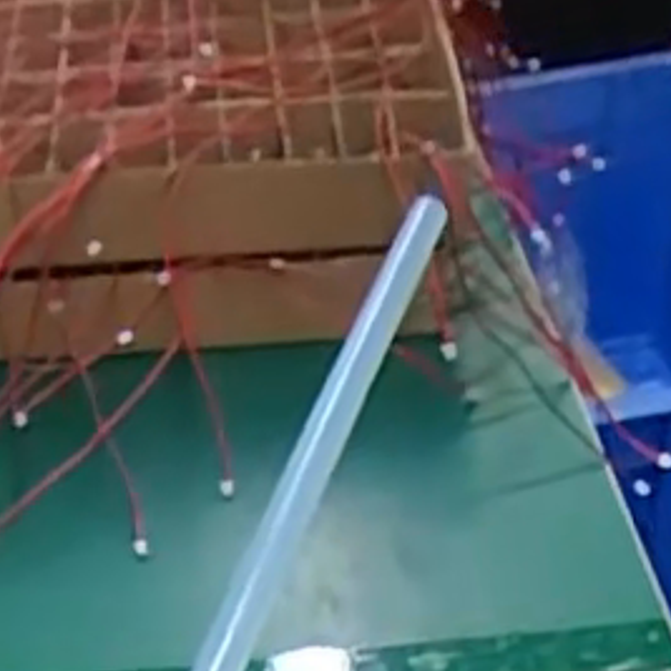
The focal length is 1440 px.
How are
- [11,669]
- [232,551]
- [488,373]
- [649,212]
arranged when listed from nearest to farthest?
1. [11,669]
2. [232,551]
3. [488,373]
4. [649,212]

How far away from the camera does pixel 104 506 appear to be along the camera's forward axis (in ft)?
1.770

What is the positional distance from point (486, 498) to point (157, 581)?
13.1 cm

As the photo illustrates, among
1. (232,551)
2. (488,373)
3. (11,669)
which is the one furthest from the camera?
(488,373)

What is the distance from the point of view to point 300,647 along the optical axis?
0.496 m

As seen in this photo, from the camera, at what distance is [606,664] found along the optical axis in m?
0.490

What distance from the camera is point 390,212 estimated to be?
592mm

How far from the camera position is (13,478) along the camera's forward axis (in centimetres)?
55.5

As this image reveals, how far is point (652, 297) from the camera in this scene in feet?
4.152

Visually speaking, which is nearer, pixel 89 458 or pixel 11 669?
pixel 11 669

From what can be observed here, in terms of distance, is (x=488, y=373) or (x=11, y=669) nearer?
(x=11, y=669)

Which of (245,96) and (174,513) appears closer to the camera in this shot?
(174,513)

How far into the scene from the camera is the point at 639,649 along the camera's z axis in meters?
0.493

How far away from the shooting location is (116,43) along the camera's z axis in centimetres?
65.5

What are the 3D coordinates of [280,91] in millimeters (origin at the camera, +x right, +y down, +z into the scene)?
(-24, -106, 625)

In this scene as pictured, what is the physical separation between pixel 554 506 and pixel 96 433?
0.583 feet

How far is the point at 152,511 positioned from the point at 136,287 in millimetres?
111

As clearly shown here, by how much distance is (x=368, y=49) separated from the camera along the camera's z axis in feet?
2.148

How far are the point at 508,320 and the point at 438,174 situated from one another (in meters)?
0.082

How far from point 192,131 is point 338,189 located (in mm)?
66

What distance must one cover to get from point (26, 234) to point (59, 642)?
0.534 feet

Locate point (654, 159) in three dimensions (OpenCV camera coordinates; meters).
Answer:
(0.266, -0.147, 1.225)

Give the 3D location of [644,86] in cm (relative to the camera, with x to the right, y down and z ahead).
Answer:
(25.3, -20.4, 120.1)
